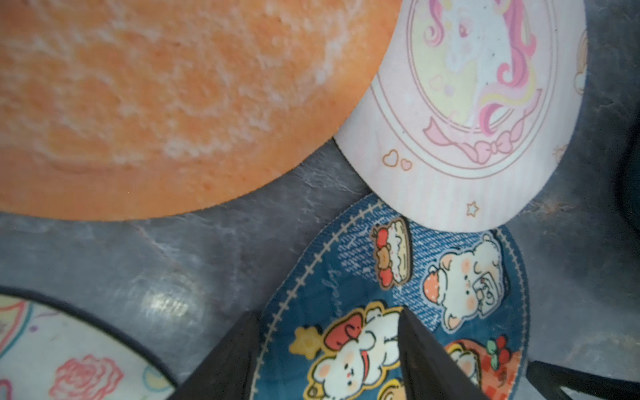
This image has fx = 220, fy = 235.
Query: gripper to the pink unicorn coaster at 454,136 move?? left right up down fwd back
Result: 7.0 centimetres to the right; 6.1 centimetres up; 5.6 centimetres forward
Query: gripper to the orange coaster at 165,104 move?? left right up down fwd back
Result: 5.5 centimetres to the left; 7.9 centimetres up; 2.2 centimetres forward
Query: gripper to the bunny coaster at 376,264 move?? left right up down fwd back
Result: 2.6 centimetres to the right; 1.3 centimetres up; 1.9 centimetres forward
